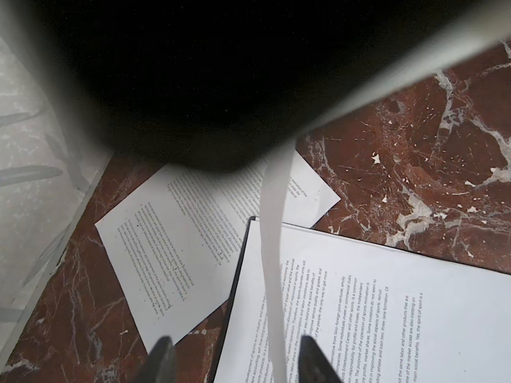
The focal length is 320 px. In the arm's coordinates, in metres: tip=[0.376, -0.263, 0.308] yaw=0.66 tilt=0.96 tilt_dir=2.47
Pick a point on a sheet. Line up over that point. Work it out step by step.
Sheet: at (172, 234)
Going straight down, the gripper lands at: (322, 339)
Error right in the picture ≈ -0.188 m
Error up in the picture ≈ 0.126 m
Picture right, in the arm's axes = (cos(yaw), sin(yaw)) = (cos(0.66), sin(0.66)) = (0.790, 0.613)
Picture up, in the arm's axes = (-sin(yaw), cos(yaw)) = (-0.613, 0.790)
Move = error right × picture right + error up × picture up = -0.188 × (0.790, 0.613) + 0.126 × (-0.613, 0.790) = (-0.226, -0.016) m
Target = tip + move = (0.376, -0.263) + (-0.226, -0.016) = (0.150, -0.279) m
Distance to move = √((-0.226)² + (-0.016)²) = 0.227 m
Lined up already (within 0.02 m)? 0.227 ≥ 0.02, so no
